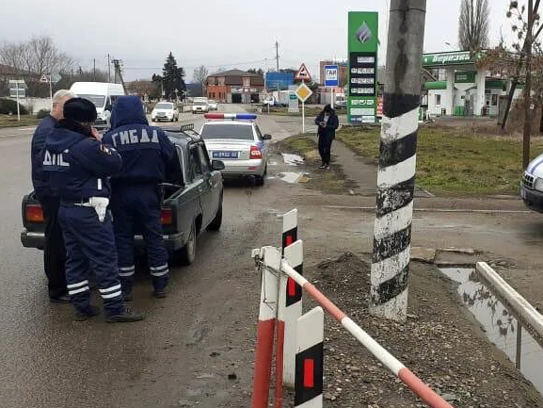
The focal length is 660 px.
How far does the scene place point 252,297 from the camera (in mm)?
6543

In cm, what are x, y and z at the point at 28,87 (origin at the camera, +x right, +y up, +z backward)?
(-2302, 1115, -6510)

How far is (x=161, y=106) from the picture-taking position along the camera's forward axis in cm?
5260

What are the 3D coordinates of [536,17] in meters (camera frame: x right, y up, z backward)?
(9.09, 6.39, -21.96)

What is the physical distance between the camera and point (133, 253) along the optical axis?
257 inches

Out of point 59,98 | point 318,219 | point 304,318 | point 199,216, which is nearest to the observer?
point 304,318

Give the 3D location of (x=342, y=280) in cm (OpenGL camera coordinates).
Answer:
(69, -74, -642)

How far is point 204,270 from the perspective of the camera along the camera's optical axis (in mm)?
7697

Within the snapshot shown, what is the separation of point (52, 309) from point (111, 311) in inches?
30.3

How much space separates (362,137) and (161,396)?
2636cm

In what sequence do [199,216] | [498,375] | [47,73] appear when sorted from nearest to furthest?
[498,375] < [199,216] < [47,73]

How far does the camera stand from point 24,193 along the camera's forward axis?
1304cm

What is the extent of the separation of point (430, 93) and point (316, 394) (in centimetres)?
5995

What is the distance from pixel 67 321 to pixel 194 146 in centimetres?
339

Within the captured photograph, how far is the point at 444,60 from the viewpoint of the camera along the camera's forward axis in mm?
53143

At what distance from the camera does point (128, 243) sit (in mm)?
6347

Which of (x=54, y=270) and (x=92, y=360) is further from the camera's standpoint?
(x=54, y=270)

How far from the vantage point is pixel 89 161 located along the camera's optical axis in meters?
5.54

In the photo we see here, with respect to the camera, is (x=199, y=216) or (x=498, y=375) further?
(x=199, y=216)

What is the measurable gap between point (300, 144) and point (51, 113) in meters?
22.1

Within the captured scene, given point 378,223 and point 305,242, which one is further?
point 305,242

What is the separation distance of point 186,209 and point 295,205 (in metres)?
5.36

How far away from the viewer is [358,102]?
3296cm
